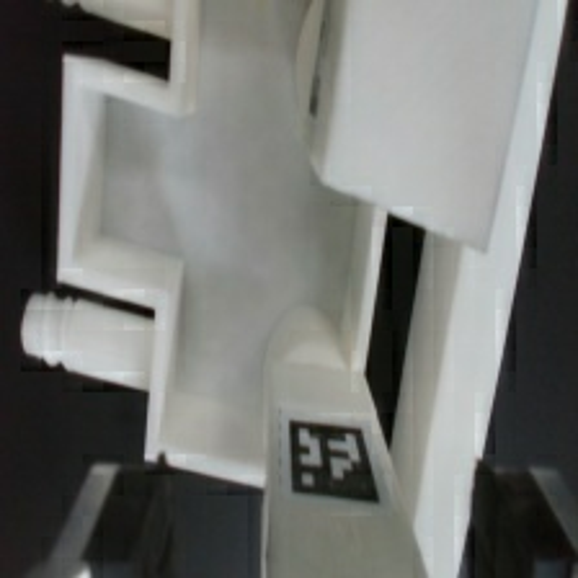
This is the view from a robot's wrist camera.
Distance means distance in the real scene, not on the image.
Give an estimate of the distance between point (540, 455) and point (429, 308).
76 millimeters.
Give an estimate of the distance between point (292, 476) and point (388, 279).
85 millimeters.
Give an estimate of the distance between point (29, 269) and point (421, 135).
151 millimeters.
In this picture, how far from the camera is point (292, 476)?
94 millimeters.
From where this photo was taken, how far away is point (421, 135)?
67 millimeters.
In this image, which is closer: point (540, 455) or point (450, 507)?
Point (450, 507).
